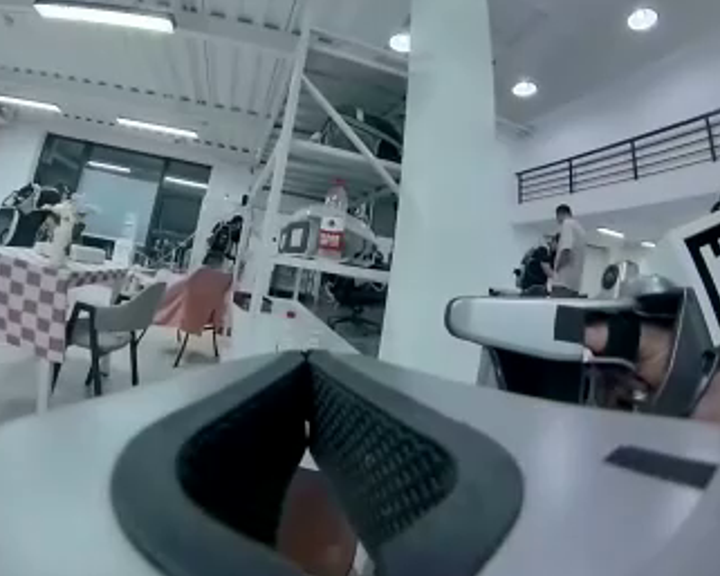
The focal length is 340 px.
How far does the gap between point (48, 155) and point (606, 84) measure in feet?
34.804

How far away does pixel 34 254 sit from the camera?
1.360 meters

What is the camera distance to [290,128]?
105.4 cm

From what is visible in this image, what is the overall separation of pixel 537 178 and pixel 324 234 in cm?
802.9

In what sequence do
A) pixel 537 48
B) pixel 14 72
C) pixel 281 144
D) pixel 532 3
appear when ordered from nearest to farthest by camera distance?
pixel 281 144, pixel 14 72, pixel 532 3, pixel 537 48

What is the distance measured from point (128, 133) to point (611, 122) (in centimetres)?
911.7

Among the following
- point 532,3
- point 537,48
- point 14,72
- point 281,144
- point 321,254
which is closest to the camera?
point 281,144

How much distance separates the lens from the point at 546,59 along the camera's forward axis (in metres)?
5.188

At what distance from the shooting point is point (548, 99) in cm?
663.0

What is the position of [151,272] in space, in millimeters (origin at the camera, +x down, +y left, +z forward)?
(-107, 3281, 4805)

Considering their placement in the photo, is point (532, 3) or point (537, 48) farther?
point (537, 48)

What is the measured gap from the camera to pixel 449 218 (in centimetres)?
108.2

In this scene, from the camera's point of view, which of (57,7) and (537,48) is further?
(537,48)

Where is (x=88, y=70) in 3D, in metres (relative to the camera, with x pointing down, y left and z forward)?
(-2.540, 3.364, 2.750)

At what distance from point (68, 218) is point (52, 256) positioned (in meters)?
0.223

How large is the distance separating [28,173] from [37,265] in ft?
14.350

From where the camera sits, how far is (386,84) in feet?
4.416

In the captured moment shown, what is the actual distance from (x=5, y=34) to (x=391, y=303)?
192.06 inches

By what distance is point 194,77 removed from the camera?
304.4cm

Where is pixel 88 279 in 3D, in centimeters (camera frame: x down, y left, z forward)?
(3.3, 140.1, 145.8)

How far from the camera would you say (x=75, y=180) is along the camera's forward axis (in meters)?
3.939

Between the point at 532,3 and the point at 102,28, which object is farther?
the point at 532,3

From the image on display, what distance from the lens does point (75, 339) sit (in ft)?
4.419
